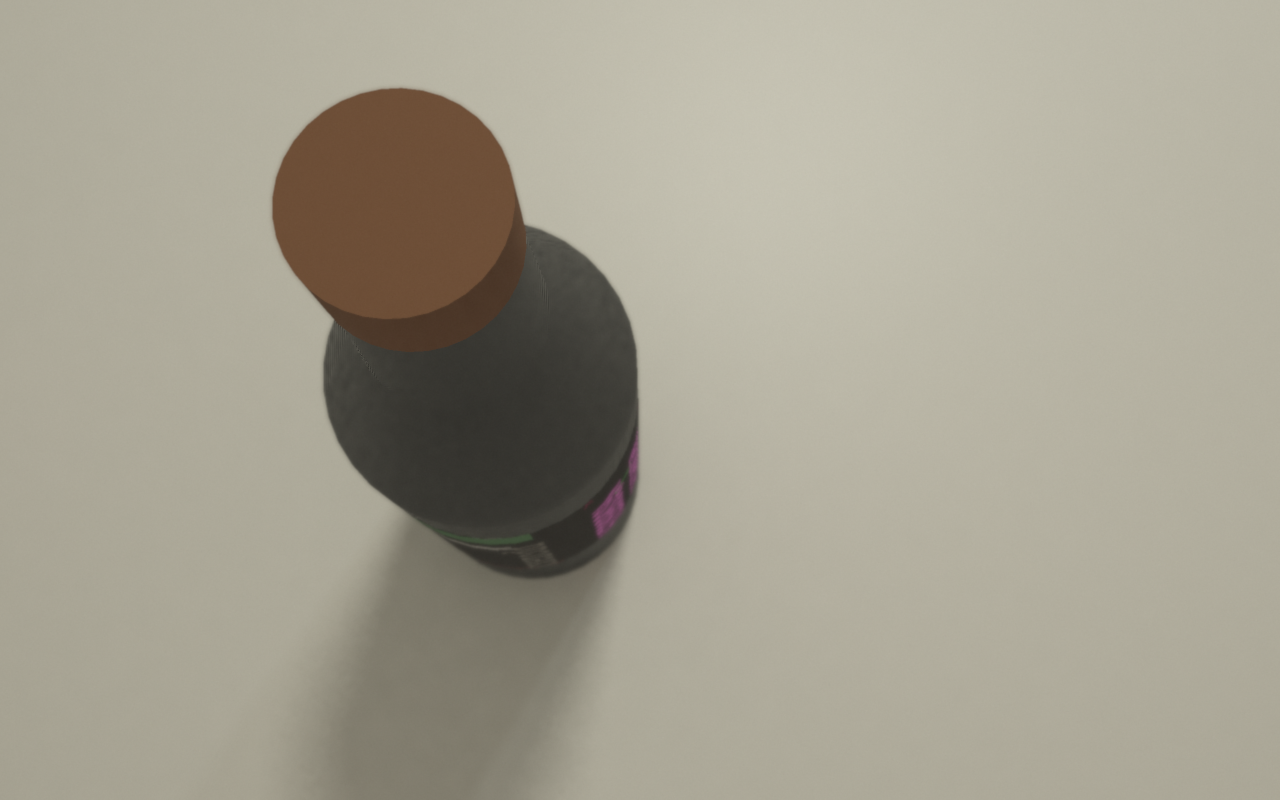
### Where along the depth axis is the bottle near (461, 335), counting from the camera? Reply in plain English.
In camera coordinates, the bottle near (461, 335) has a depth of 17.9 cm.

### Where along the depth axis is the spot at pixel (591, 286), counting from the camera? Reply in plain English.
In camera coordinates, the spot at pixel (591, 286) has a depth of 24.7 cm.

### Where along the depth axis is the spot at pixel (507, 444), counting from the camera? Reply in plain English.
In camera coordinates, the spot at pixel (507, 444) has a depth of 23.0 cm.

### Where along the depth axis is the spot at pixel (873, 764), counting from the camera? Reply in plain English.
In camera coordinates, the spot at pixel (873, 764) has a depth of 37.8 cm.

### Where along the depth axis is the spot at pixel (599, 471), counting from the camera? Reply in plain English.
In camera coordinates, the spot at pixel (599, 471) has a depth of 25.6 cm.

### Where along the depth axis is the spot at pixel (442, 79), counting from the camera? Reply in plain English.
In camera coordinates, the spot at pixel (442, 79) has a depth of 41.9 cm.

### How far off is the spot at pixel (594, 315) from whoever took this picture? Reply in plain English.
The distance between the camera and the spot at pixel (594, 315) comes out to 24.1 cm.

